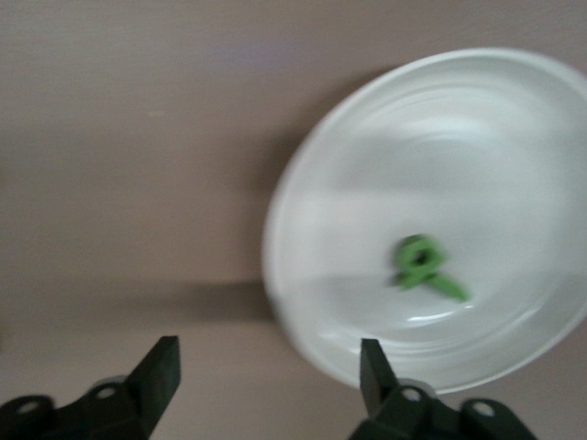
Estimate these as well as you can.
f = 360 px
[request] Tell me the distance from the viewpoint to the beige plate at (440, 164).
[reply] Approx. 0.195 meters.
[request] I want to know how far the spot at pixel (527, 167) is from the camera.
[reply] Approx. 0.198 meters.
[request] How far is the spot at pixel (211, 251) from where the picture was taken?
[reply] Approx. 0.206 meters.
[request] Depth reading at the spot at pixel (318, 138)?
[reply] Approx. 0.167 meters.
